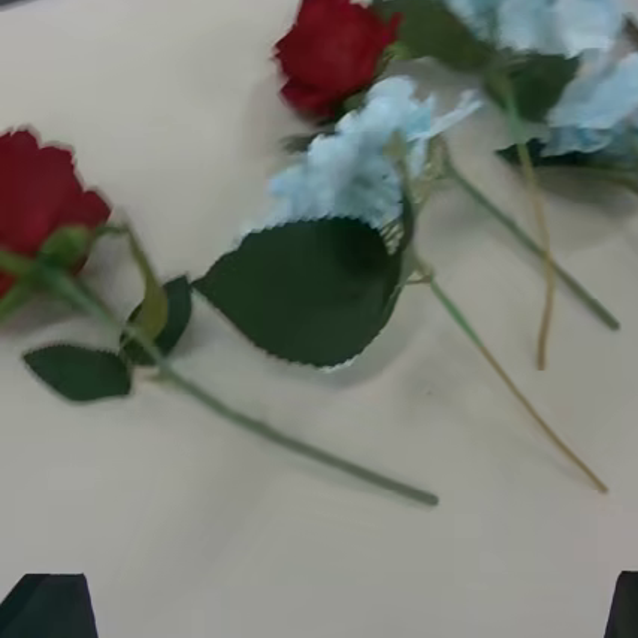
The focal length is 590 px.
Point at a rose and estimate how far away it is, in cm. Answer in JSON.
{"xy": [329, 48], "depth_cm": 35.9}
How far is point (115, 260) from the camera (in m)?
0.34
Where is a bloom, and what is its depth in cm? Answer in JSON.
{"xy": [36, 194], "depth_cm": 27.6}
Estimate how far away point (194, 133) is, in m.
0.38
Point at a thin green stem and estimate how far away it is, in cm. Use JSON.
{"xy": [70, 290], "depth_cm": 29.5}
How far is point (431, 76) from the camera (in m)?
0.46
